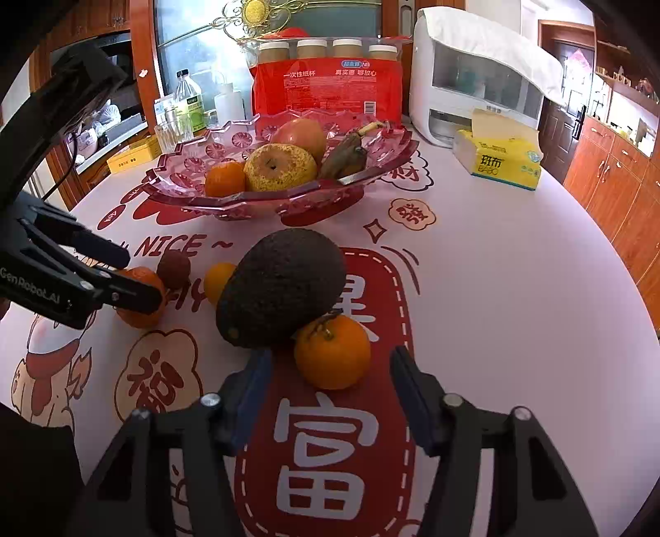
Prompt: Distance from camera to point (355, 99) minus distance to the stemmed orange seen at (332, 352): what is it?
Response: about 25.2cm

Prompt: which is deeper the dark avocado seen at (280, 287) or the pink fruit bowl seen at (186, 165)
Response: the pink fruit bowl

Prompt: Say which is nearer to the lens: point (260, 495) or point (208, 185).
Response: point (260, 495)

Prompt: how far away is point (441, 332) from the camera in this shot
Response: about 15.4cm

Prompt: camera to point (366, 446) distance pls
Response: about 11.1cm

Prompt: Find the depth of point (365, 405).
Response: about 12.6cm

